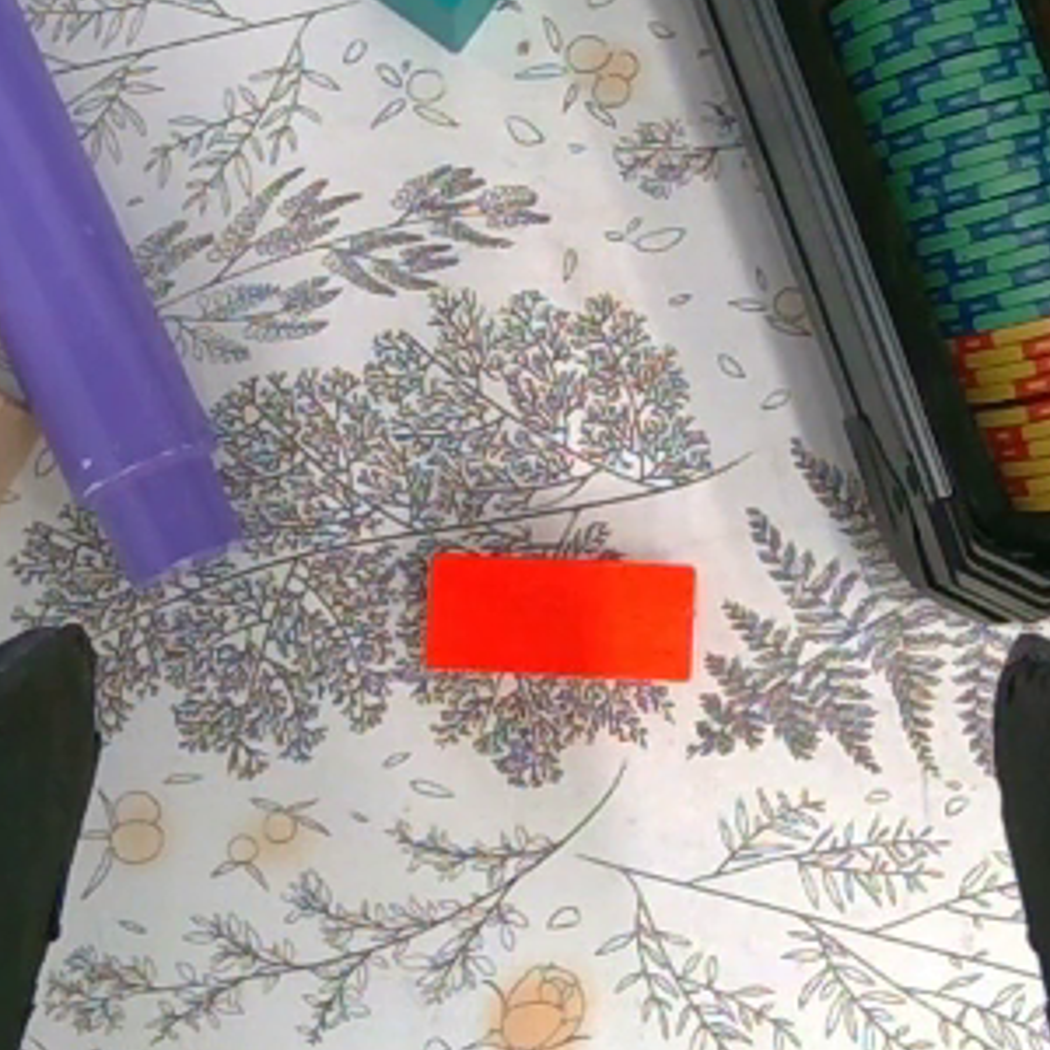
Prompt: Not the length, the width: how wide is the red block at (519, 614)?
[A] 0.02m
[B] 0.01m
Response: [A]

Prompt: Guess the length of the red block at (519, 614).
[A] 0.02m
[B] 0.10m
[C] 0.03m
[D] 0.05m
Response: [D]

